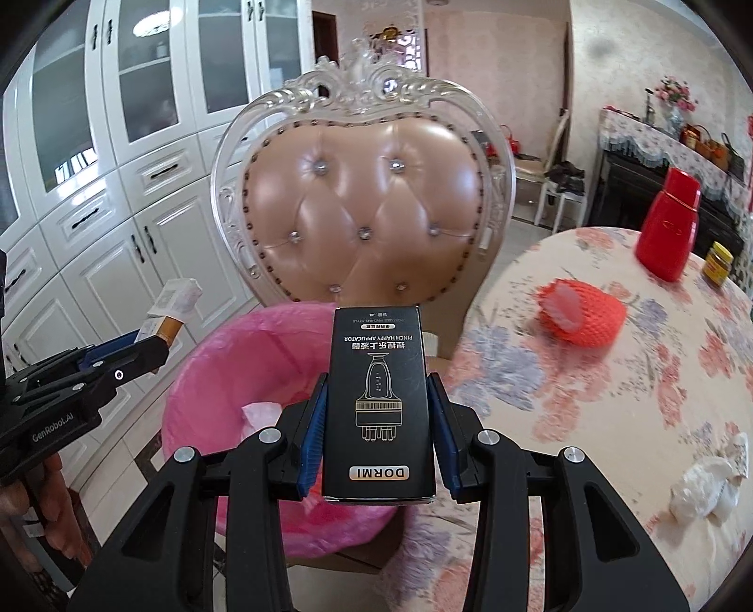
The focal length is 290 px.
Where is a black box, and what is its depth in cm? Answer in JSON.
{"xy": [377, 436], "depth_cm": 9.5}
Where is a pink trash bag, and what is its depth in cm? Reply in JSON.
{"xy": [273, 353], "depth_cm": 33.0}
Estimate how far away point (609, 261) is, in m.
0.426
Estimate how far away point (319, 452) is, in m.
0.088
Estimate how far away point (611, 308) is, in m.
0.251
